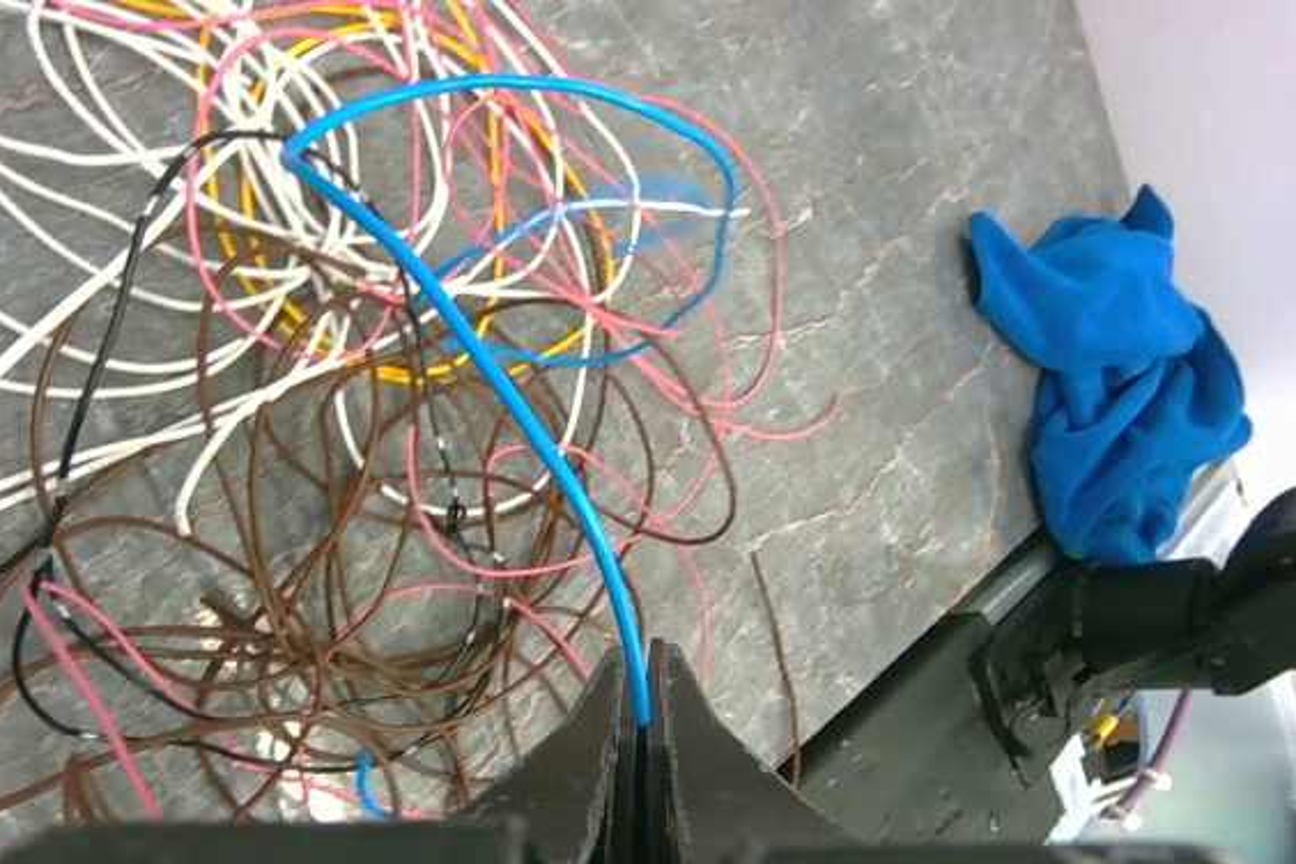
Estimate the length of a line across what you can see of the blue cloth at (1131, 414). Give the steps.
Actual size ≈ 19.0 cm
Edges: (1070, 217), (1169, 533)
Size in pixels = √((1169 - 1070)² + (533 - 217)²) = 331 px
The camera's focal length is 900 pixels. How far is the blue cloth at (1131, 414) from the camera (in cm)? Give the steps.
Depth = focal length × actual size / size in pixels = 900 × 19.0 / 331 = 51.7 cm
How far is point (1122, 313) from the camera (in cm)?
46.8
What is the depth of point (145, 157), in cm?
20.0
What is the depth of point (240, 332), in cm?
21.2
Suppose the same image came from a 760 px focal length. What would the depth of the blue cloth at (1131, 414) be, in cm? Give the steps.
Depth = focal length × actual size / size in pixels = 760 × 19.0 / 331 = 43.6 cm
